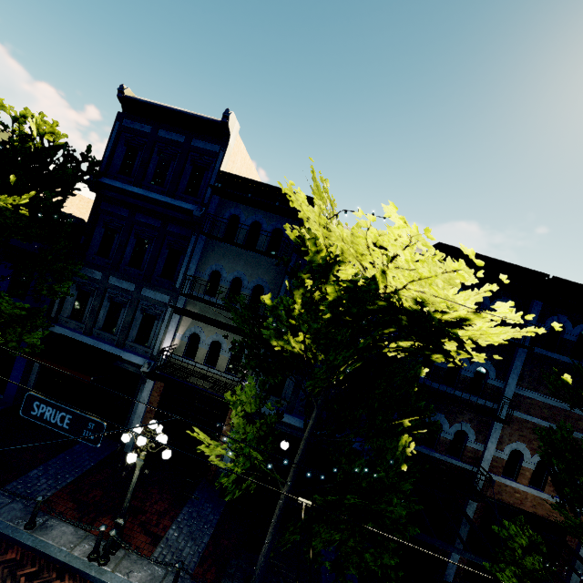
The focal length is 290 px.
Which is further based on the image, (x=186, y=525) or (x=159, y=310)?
(x=159, y=310)

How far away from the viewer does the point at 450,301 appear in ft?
12.3

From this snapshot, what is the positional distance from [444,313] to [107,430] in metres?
14.0

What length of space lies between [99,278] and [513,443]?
17.9 metres

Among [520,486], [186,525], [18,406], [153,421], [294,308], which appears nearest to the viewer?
[294,308]

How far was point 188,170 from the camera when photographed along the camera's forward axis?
1262 cm

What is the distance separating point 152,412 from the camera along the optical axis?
476 inches

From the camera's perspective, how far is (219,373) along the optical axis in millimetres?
12133

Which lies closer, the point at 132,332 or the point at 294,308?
the point at 294,308

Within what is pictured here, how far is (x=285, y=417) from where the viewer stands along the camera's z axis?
11.3 m

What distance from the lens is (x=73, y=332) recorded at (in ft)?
41.2

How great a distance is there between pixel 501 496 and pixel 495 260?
8808 millimetres

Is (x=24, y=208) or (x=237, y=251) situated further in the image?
(x=237, y=251)

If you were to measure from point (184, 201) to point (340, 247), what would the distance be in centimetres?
982

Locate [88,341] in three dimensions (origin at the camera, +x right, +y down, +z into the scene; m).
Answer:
(-8.63, 2.11, 12.41)

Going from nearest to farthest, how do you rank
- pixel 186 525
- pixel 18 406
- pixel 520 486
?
1. pixel 186 525
2. pixel 520 486
3. pixel 18 406

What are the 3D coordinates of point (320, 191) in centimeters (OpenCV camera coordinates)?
(73, -254, 743)

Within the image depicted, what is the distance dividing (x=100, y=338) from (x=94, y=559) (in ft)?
25.6

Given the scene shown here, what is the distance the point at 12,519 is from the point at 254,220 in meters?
11.9

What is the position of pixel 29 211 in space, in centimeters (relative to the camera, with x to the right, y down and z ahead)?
(-852, -259, 948)

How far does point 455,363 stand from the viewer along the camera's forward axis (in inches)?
189

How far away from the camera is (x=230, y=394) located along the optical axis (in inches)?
355

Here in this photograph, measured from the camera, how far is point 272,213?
40.1 feet
